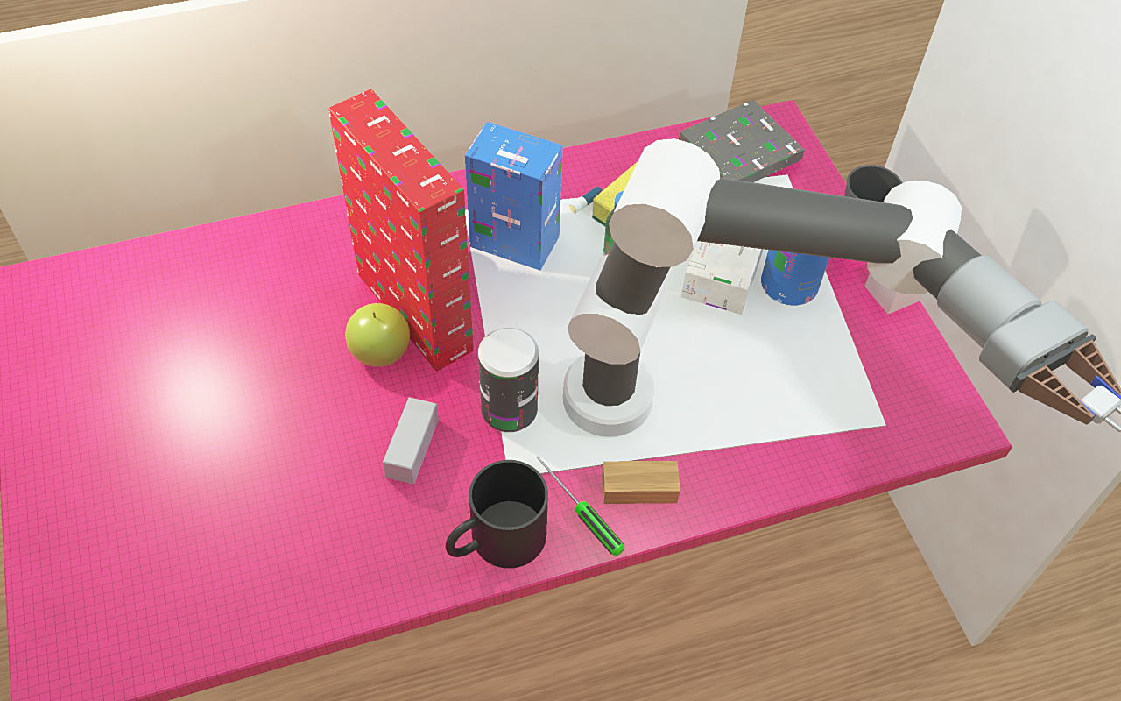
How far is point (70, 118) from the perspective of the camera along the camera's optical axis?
156.5cm

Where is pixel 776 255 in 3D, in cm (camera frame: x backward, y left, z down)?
(-140.6, -26.2, -11.5)

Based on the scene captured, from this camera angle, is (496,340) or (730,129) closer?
(496,340)

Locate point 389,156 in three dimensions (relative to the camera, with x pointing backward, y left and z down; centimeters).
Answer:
(-120.3, 17.8, -20.1)

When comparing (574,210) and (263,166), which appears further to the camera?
(263,166)

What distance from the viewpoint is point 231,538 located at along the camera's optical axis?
1.256 metres

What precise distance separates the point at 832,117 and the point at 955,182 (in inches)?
43.23

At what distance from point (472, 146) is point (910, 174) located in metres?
0.806

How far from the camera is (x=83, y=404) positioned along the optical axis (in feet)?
4.431

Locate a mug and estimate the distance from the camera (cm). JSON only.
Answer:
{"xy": [505, 506], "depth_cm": 128.3}

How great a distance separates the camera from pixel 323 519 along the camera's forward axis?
4.176ft

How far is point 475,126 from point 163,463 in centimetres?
76.3

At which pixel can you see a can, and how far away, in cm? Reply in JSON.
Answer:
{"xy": [509, 379], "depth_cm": 124.8}

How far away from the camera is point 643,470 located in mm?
1286

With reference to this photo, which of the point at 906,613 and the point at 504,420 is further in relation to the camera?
the point at 906,613

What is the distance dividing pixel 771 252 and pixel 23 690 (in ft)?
3.129

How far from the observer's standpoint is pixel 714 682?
1961 mm

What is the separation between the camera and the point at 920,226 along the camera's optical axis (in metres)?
1.165

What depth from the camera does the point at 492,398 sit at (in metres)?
1.286
